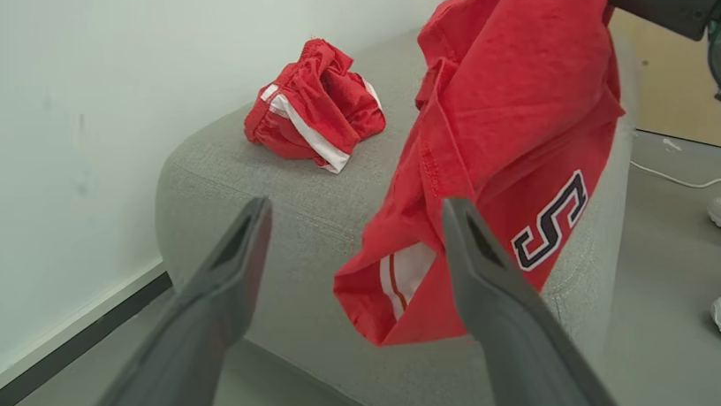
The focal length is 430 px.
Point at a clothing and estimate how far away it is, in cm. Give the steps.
Pixel: (315, 114)
Edge pixels: (277, 77), (352, 150)
Size in pixels = √((352 - 277)² + (150 - 77)²) = 105 px
Actual size ≈ 11.5 cm
Depth = focal length × actual size / size in pixels = 430 × 11.5 / 105 = 47.1 cm
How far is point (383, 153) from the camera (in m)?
0.505
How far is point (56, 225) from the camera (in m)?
0.580
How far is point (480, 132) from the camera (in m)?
0.218
